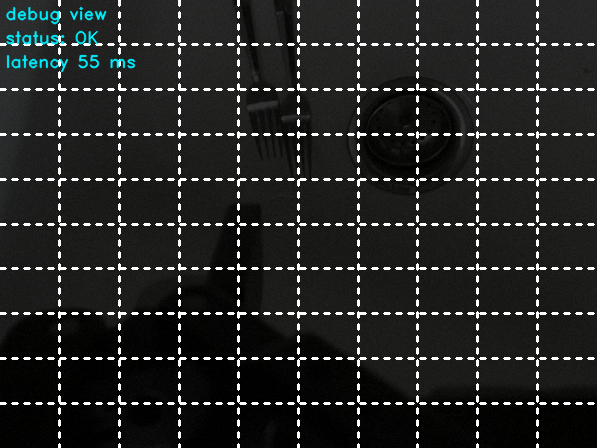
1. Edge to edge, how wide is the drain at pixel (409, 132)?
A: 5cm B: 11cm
B
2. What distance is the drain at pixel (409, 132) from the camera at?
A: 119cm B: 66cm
B
